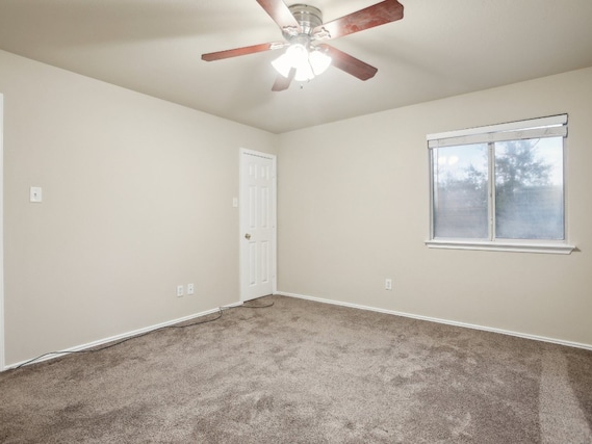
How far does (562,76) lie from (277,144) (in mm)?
3315

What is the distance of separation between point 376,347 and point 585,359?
1.64 metres

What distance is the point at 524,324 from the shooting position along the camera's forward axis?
319cm

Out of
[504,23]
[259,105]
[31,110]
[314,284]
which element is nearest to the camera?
[504,23]

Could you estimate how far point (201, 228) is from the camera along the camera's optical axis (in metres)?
3.92

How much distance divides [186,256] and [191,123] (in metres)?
1.54

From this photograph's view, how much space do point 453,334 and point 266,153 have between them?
10.7 feet

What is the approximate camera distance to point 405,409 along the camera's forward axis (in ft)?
6.58

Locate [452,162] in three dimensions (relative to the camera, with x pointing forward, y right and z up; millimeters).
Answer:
(3666, 1710, 650)

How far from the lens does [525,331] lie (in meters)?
3.19

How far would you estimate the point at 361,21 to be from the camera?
1.75 metres

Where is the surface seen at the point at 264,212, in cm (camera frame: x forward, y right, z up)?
(477, -45, 13)

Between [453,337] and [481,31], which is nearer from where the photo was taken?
[481,31]

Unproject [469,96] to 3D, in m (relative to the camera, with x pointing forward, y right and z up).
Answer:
(3.43, 1.78, 1.29)

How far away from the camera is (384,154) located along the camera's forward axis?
13.1 ft

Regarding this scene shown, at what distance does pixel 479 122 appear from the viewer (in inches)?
134

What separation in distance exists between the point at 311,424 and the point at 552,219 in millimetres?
2897

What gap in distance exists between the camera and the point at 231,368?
2.51 m

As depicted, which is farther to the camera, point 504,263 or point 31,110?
point 504,263

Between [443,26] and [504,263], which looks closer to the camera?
[443,26]

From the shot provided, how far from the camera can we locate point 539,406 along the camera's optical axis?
2053 millimetres

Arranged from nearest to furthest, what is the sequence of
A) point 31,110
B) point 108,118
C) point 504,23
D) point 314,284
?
point 504,23
point 31,110
point 108,118
point 314,284

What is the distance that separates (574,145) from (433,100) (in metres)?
1.34
